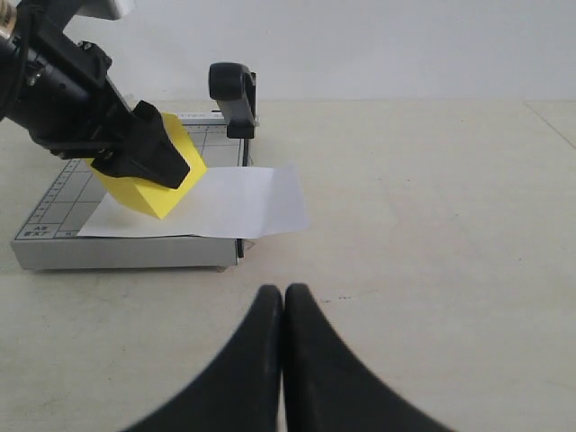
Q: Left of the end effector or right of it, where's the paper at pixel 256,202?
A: left
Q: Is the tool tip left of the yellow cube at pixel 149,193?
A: no
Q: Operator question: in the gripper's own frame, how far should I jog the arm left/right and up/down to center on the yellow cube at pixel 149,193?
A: 0.102m left, 0.044m down
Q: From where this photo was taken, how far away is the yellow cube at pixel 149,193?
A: ~0.347m
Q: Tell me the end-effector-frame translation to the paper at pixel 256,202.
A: 0.021m left, 0.069m down, 0.271m forward
